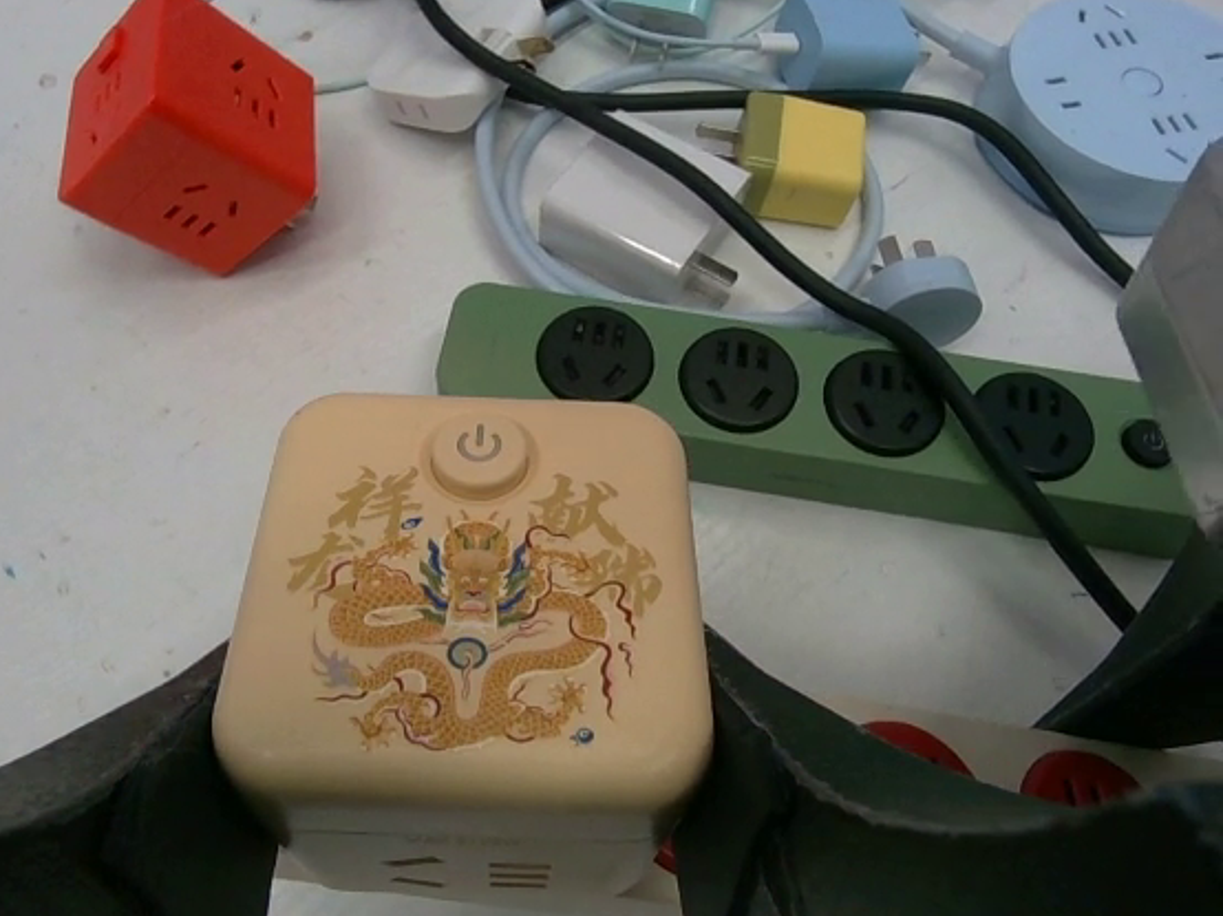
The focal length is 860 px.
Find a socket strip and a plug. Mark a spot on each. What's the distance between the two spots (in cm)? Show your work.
Socket strip: pixel (1009, 758), depth ≈ 18.9 cm
Plug: pixel (798, 146), depth ≈ 30.6 cm
Gap across the image ≈ 18.0 cm
Depth gap = 30.6 - 18.9 = 11.7 cm
Distance = √(gap across the image² + depth gap²) = √(18.0² + 11.7²) = 21.5 cm
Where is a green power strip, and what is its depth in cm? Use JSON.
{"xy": [1122, 504], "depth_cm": 24.9}
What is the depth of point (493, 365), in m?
0.266
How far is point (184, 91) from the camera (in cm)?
24.9
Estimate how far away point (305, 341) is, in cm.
30.2
